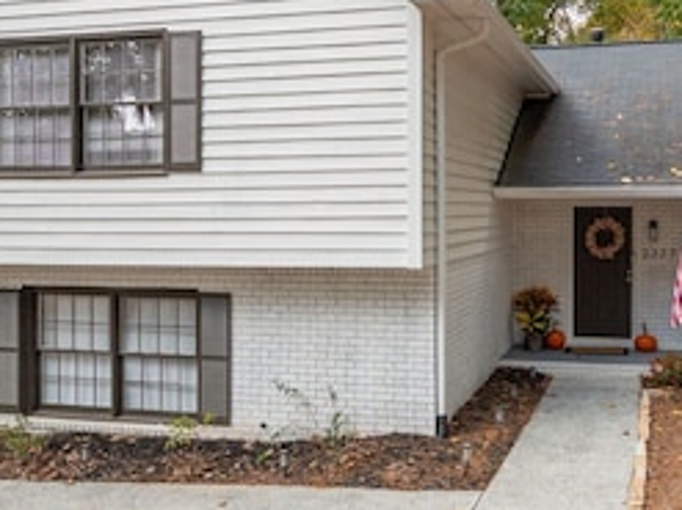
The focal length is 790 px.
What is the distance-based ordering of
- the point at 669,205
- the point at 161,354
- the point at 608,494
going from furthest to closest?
the point at 669,205 → the point at 161,354 → the point at 608,494

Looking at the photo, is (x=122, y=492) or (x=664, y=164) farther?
(x=664, y=164)

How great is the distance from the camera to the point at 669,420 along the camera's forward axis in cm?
768

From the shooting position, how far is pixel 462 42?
7.42m

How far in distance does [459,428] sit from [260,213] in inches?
110

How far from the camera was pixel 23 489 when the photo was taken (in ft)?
24.5

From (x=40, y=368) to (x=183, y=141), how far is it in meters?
3.12

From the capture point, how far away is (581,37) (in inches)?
881

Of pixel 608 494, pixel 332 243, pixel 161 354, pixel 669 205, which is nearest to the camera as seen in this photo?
pixel 608 494

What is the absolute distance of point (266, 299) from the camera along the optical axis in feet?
26.1

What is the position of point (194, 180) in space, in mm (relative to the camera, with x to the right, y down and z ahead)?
(-1299, -724, 7590)

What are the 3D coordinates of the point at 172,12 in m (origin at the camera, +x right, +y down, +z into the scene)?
(-1.53, -2.29, 7.50)

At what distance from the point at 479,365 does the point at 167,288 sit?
3542 millimetres

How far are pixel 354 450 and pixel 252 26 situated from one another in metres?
3.94

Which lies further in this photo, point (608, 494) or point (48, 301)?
point (48, 301)

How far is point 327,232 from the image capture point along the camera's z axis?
7171mm

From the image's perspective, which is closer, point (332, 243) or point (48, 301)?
point (332, 243)

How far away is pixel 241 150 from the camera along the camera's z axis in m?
7.39

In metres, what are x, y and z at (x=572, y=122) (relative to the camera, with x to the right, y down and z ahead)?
(3.30, -1.88, 10.76)

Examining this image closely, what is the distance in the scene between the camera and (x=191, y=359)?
843 centimetres

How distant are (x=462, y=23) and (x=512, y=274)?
4563 millimetres

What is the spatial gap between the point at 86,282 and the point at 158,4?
2.93m

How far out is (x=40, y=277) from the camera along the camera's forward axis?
8.79 m
